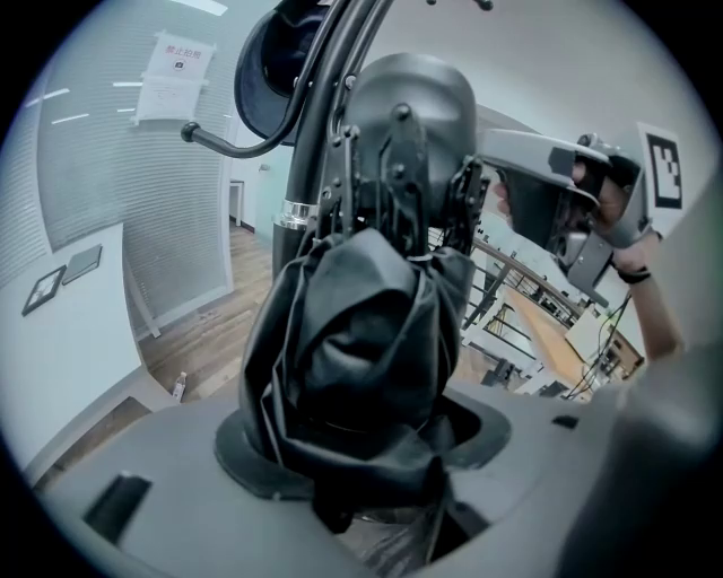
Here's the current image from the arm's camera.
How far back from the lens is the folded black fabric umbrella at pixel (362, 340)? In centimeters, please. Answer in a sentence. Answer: The z-distance from the camera to the folded black fabric umbrella at pixel (362, 340) is 6.4 cm.
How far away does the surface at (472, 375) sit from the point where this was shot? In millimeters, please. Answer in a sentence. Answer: The z-distance from the camera to the surface at (472, 375) is 1374 mm.
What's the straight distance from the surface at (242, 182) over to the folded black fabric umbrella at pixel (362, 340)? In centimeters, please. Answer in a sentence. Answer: The straight-line distance between the surface at (242, 182) and the folded black fabric umbrella at pixel (362, 340) is 323.6 cm.
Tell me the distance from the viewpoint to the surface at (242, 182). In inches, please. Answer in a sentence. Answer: The surface at (242, 182) appears at a camera distance of 80.9 in.
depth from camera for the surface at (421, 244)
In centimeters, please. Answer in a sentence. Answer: The camera sees the surface at (421, 244) at a depth of 6.6 cm.
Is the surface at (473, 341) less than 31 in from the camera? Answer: nope
